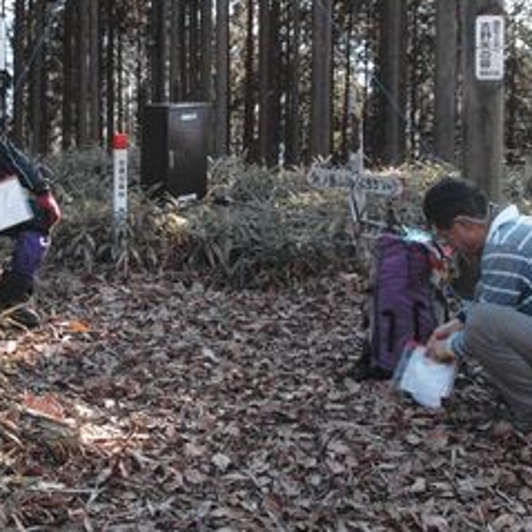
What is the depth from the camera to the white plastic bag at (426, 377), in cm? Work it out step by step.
Opposite edges: (399, 362), (452, 391)
True span across the line of sight ≈ 25.9 cm
Span in pixels = √((452 - 399)² + (391 - 362)²) = 60 px
Focal length ≈ 960 px
Depth = focal length × true span / span in pixels = 960 × 25.9 / 60 = 414.4 cm
